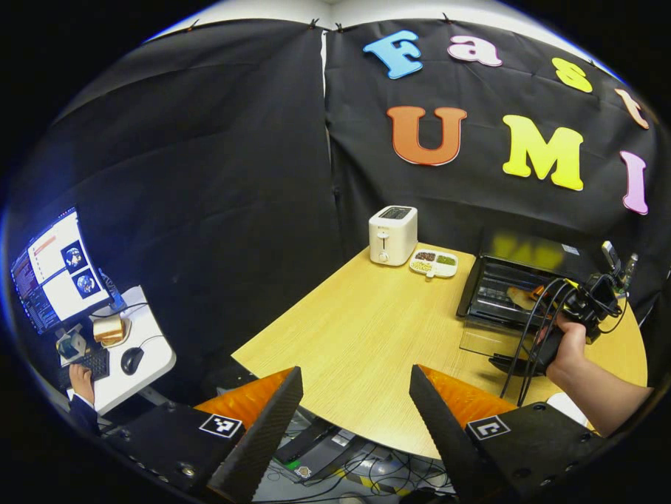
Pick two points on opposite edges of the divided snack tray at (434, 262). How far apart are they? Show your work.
Physical span ≈ 16.2 cm
Edge pixels: (410, 259), (457, 269)
Span in the image = √((457 - 410)² + (269 - 259)²) = 48 px
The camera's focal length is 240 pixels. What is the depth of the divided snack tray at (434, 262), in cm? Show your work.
Depth = focal length × physical span / span in the image = 240 × 16.2 / 48 = 81.0 cm
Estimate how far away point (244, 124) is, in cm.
56.2
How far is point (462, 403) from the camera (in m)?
0.09
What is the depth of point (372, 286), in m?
0.67
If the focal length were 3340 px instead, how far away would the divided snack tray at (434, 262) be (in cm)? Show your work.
Depth = focal length × physical span / span in the image = 3340 × 16.2 / 48 = 1127.2 cm
